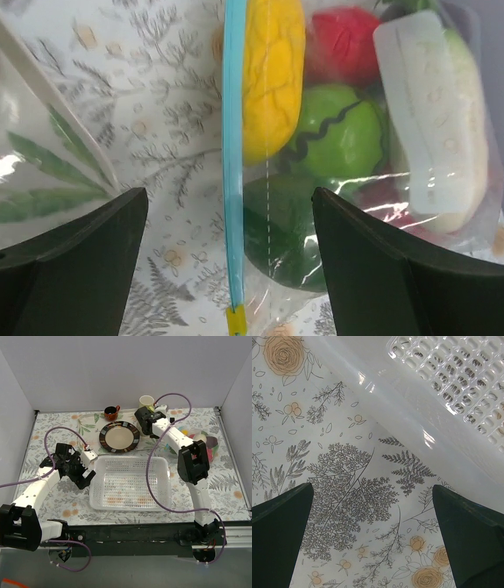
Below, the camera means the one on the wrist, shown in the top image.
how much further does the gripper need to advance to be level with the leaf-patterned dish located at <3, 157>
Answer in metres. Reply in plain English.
0.043 metres forward.
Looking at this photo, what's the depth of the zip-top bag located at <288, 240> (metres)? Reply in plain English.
Its depth is about 0.188 metres.
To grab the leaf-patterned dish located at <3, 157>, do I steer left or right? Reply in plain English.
That's left.
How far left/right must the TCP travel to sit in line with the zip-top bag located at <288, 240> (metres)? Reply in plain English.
0.033 metres to the right, approximately.
